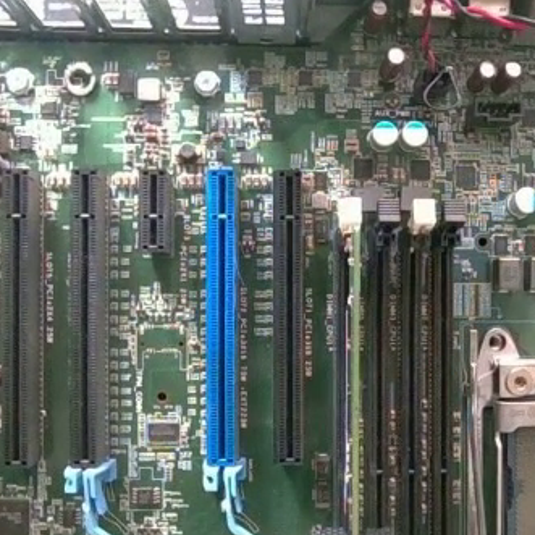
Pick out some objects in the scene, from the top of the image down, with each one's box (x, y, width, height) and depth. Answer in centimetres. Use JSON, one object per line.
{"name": "cylindrical capacitor", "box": [378, 47, 29, 37], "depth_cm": 19.3}
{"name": "cylindrical capacitor", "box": [467, 60, 31, 34], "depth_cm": 19.7}
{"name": "cylindrical capacitor", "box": [369, 121, 30, 31], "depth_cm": 19.8}
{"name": "black expansion slot", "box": [273, 170, 32, 294], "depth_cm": 19.7}
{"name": "black expansion slot", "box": [70, 171, 40, 293], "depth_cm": 19.2}

